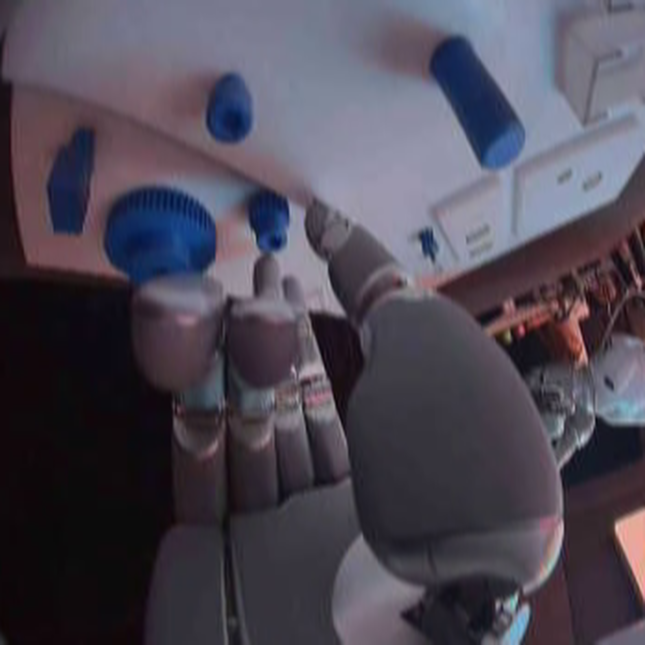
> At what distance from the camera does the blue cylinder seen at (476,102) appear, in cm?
5.0 centimeters
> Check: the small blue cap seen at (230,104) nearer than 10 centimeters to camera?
yes
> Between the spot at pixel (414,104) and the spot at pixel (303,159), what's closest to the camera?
the spot at pixel (414,104)
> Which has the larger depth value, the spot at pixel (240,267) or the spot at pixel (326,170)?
the spot at pixel (240,267)
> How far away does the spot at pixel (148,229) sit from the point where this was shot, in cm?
9.7 centimeters
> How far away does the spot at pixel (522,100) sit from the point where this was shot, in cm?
7.9 centimeters
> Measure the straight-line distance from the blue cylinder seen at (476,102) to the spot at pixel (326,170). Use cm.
6.8 centimeters
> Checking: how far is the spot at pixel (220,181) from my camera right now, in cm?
10.2 centimeters
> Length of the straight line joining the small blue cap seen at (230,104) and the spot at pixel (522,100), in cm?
13.1 centimeters
